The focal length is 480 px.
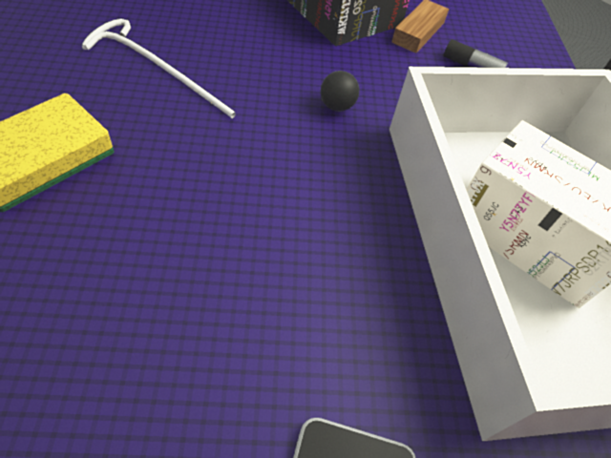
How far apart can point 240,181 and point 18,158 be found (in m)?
0.179

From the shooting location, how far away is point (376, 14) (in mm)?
565

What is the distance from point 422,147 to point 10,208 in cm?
34.4

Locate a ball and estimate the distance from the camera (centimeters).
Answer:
(340, 91), 46.9 centimeters

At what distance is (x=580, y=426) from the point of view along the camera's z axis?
1.037 ft

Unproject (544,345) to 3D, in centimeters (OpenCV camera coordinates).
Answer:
(18.1, 8.9, 36.4)

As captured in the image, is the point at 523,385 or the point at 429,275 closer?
the point at 523,385

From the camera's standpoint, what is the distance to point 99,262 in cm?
37.2

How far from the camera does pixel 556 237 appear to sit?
36.0 centimetres

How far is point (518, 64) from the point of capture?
0.582 m

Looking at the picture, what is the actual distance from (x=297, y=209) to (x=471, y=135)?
0.209 meters

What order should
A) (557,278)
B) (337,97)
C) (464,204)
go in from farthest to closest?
(337,97) > (557,278) > (464,204)

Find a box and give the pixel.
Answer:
[546, 212]

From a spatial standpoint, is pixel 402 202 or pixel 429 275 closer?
pixel 429 275

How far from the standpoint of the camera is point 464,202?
1.128 ft

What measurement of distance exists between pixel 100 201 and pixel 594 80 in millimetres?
466

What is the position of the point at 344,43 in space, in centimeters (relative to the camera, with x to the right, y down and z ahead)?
(4.6, -22.0, 57.0)

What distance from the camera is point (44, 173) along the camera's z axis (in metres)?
0.394

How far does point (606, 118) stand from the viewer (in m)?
0.454

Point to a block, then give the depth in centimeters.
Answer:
(419, 26), 57.5 centimeters
